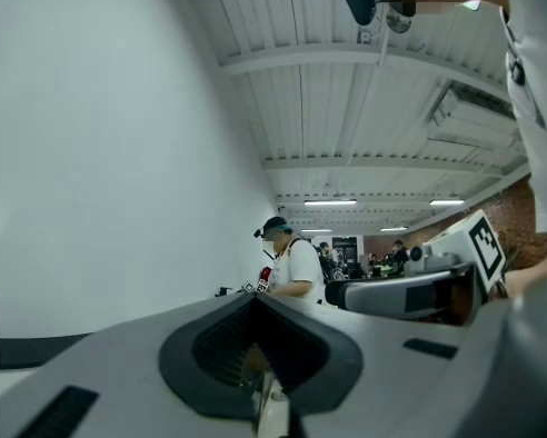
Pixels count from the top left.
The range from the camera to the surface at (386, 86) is 1.44m.
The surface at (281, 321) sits 0.08m from the camera.
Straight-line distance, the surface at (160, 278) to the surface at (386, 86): 2.69m.
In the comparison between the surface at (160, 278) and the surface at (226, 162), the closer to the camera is the surface at (160, 278).
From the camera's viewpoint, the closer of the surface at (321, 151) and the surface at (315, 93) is the surface at (315, 93).
